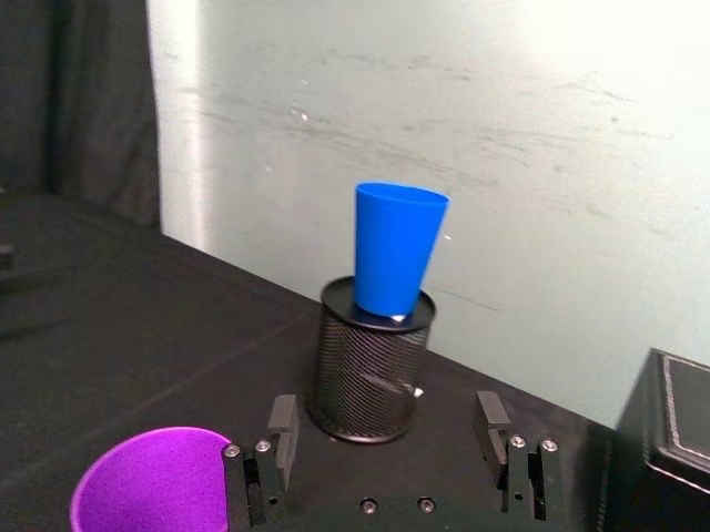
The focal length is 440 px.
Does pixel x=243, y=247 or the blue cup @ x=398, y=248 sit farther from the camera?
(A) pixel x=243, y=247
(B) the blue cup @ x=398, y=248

(A) pixel x=243, y=247

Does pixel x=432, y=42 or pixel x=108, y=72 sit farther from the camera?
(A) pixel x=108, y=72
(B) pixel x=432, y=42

(A) pixel x=108, y=72

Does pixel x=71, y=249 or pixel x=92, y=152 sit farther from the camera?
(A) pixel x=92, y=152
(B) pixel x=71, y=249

(A) pixel x=92, y=152

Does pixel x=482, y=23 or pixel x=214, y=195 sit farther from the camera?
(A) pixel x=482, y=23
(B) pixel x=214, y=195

(B) pixel x=214, y=195

